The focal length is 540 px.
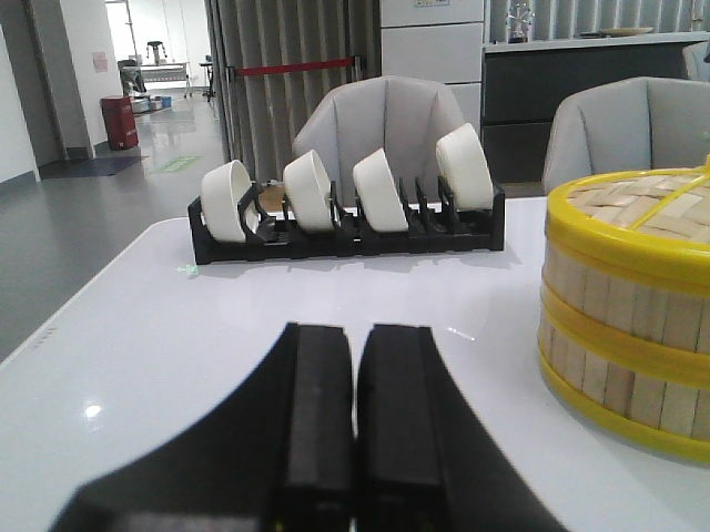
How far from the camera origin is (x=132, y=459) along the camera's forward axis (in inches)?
14.57

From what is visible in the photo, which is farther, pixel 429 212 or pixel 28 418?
pixel 429 212

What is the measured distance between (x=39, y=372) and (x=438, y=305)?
1.257ft

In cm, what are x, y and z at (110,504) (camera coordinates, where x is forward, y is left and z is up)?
(6.1, 2.7, -2.9)

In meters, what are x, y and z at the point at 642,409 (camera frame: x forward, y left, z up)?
(0.357, -0.186, -0.109)

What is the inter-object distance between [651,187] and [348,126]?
1208 mm

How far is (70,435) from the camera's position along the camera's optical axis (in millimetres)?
408

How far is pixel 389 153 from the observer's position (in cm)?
154.8

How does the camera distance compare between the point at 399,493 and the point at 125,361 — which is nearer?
the point at 399,493

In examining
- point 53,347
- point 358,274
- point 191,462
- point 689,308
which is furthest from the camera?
point 358,274

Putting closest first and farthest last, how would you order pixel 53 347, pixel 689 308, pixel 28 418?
pixel 689 308 < pixel 28 418 < pixel 53 347

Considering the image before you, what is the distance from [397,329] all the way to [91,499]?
6.3 centimetres

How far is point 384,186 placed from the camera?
678 mm

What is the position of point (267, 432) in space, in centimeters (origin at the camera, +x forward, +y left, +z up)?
(7.7, 1.2, -2.7)

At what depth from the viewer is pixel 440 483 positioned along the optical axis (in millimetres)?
73

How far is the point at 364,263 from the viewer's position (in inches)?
27.19

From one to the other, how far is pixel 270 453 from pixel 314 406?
15 mm

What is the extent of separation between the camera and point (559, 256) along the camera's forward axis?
1.284 feet

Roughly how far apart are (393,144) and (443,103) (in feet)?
0.583

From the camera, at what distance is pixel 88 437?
1.327ft

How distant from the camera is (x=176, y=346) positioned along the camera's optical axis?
52.1cm

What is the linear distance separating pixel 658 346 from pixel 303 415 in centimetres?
32.0

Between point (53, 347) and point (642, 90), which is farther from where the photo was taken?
point (642, 90)
